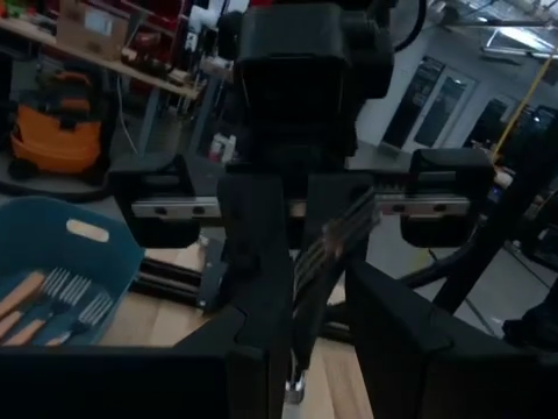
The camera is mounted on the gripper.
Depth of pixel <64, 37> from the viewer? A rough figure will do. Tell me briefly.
Pixel <64, 37> appears at a camera distance of 224 centimetres.

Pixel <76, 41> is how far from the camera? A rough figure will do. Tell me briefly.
The camera sees pixel <76, 41> at a depth of 225 centimetres.

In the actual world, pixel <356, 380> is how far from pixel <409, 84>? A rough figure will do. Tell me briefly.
From pixel <356, 380> to pixel <409, 84> it is 535 centimetres.

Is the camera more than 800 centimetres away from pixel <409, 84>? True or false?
false

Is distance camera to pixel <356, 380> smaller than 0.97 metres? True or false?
true

